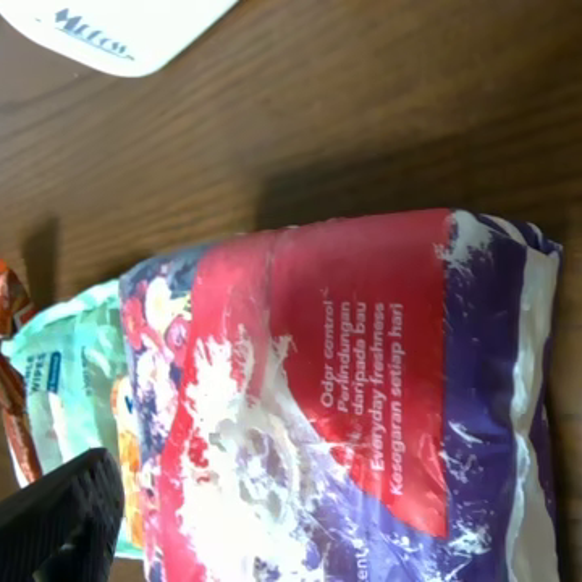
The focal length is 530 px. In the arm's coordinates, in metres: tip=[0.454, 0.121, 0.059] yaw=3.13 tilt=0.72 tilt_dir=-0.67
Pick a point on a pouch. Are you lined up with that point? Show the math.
Pouch: at (375, 388)
Where the gripper would land if lowered vertically: (399, 465)
Error right in the image ≈ -0.005 m
Error up in the image ≈ 0.014 m
Image right, in the arm's axes = (cos(yaw), sin(yaw)) = (cos(3.13), sin(3.13)) = (-1.000, 0.012)
Image up, in the arm's axes = (-sin(yaw), cos(yaw)) = (-0.012, -1.000)
Move = error right × image right + error up × image up = -0.005 × (-1.000, 0.012) + 0.014 × (-0.012, -1.000) = (0.005, -0.014) m
New position = tip + move = (0.454, 0.121) + (0.005, -0.014) = (0.459, 0.107) m
Length of the move = √(0.005² + (-0.014)²) = 0.015 m
Lined up (within 0.02 m)? 0.015 < 0.02, so yes
